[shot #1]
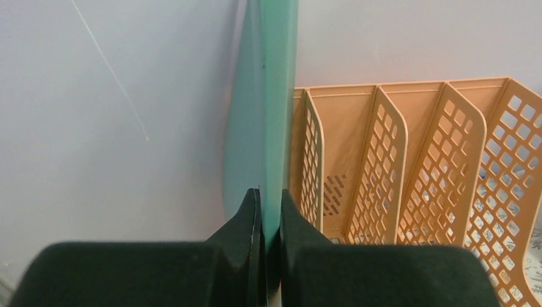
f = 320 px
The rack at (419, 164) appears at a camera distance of 16.3 in.
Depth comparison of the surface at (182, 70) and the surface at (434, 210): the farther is the surface at (434, 210).
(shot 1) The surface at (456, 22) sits 14.6 in from the camera.
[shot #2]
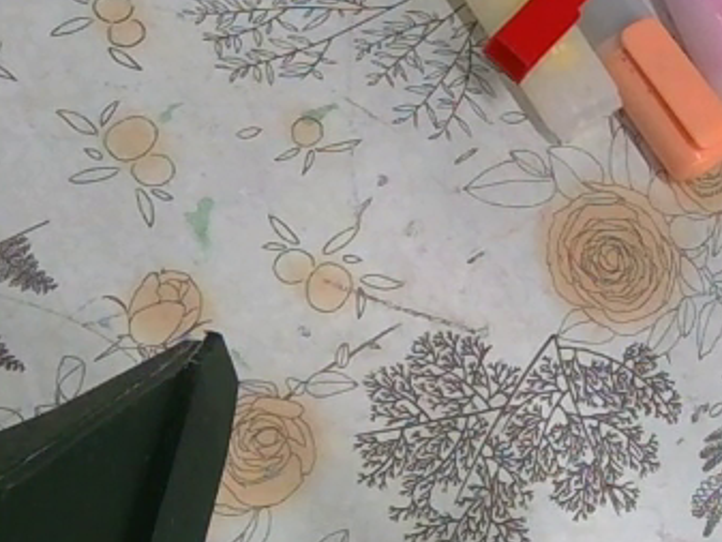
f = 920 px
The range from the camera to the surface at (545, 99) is 9.8 in.
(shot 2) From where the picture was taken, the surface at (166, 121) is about 9.4 in away.
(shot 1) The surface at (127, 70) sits 11.3 in from the camera.
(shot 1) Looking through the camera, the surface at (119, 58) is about 11.0 in away.
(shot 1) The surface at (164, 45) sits 11.2 in from the camera.
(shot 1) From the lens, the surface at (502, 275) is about 15.4 in away.
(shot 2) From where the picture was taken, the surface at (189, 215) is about 9.2 in away.
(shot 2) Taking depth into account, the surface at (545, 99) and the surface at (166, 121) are 3.9 in apart.
